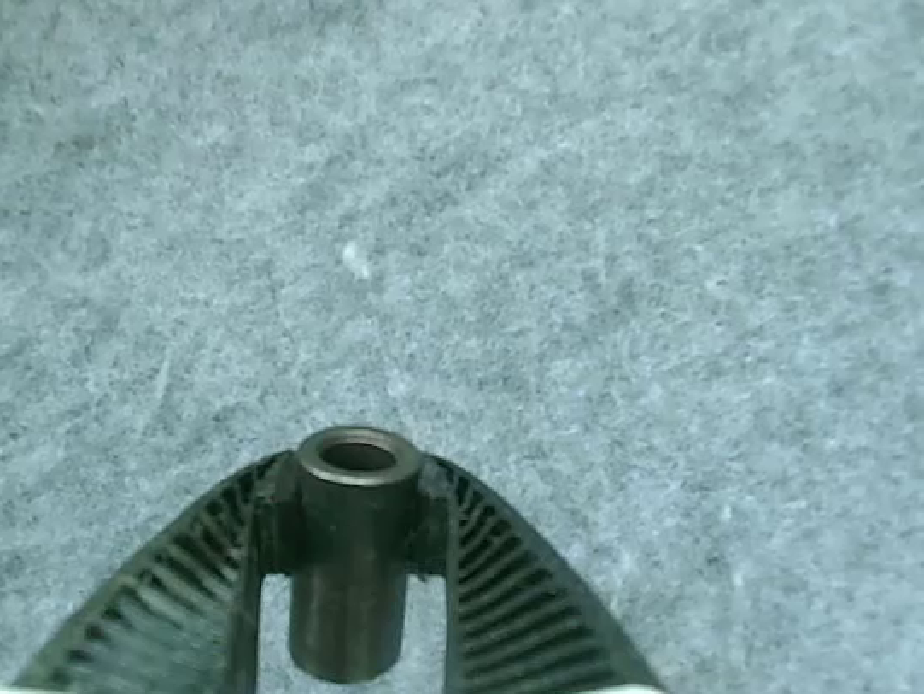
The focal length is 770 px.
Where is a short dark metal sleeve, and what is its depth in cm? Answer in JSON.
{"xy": [349, 566], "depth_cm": 11.0}
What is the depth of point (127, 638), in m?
0.084
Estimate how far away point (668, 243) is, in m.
0.163
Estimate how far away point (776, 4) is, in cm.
16.3
